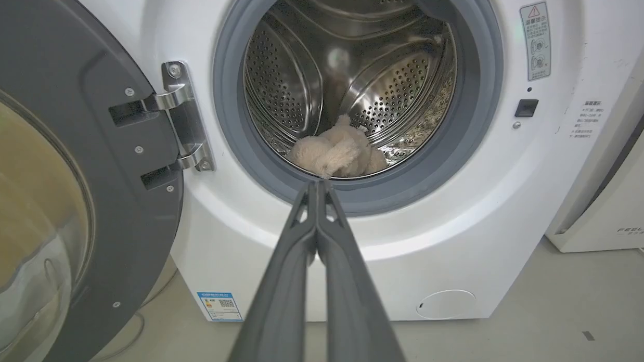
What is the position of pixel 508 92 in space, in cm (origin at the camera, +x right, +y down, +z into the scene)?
(22.0, -10.4, 29.4)

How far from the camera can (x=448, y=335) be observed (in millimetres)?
544

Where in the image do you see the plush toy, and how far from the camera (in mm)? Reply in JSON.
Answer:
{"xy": [334, 154], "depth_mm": 446}

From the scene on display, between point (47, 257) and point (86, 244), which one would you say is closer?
point (47, 257)

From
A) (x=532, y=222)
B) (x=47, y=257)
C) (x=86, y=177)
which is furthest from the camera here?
(x=532, y=222)

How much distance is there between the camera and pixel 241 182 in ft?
1.22

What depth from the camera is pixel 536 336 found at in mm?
533

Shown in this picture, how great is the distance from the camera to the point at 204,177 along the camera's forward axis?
1.192 ft

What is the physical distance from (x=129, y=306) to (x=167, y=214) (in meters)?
0.13

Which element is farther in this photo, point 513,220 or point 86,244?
point 513,220

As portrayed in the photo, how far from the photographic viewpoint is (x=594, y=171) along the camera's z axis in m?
0.58

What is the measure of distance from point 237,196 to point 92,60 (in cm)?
23.0

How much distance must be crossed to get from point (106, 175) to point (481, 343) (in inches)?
27.72

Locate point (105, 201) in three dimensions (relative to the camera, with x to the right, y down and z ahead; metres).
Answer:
(-0.220, 0.020, 0.253)

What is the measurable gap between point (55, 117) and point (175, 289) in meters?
0.59

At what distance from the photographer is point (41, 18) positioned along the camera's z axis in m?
0.17

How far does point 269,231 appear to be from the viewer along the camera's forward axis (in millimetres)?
422

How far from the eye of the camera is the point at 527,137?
324 mm
